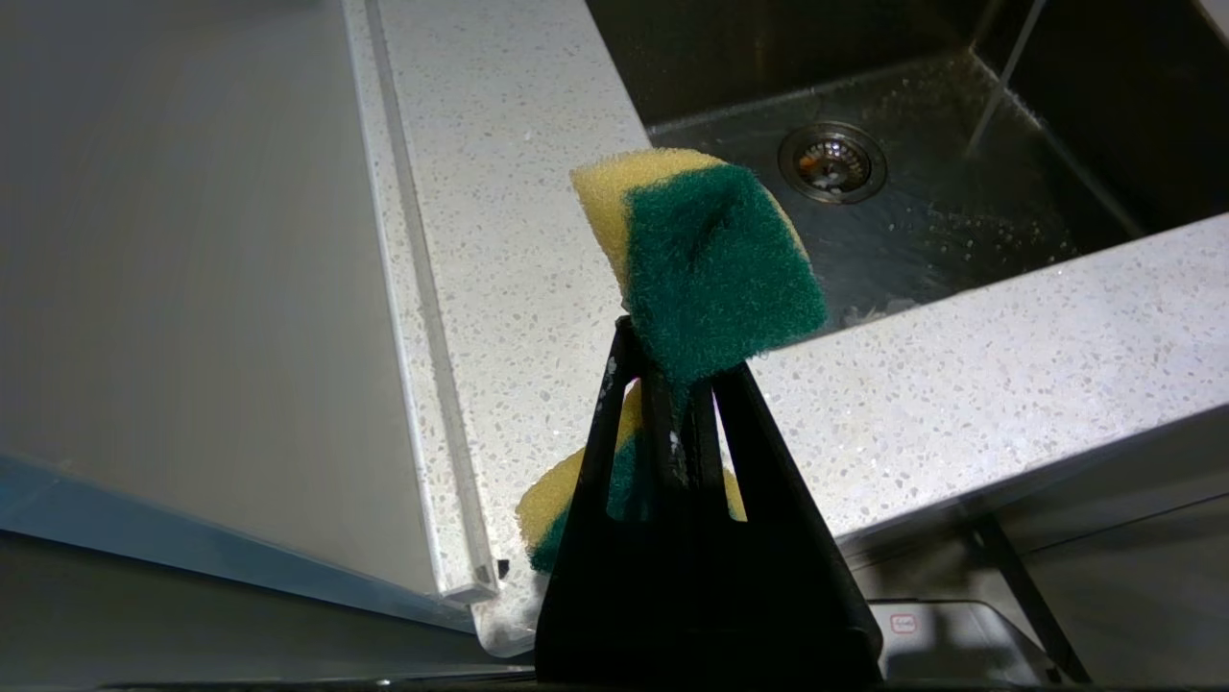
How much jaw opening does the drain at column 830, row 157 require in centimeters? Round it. 12
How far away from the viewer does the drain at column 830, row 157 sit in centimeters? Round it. 68
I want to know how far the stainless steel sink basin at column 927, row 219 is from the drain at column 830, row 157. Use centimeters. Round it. 12
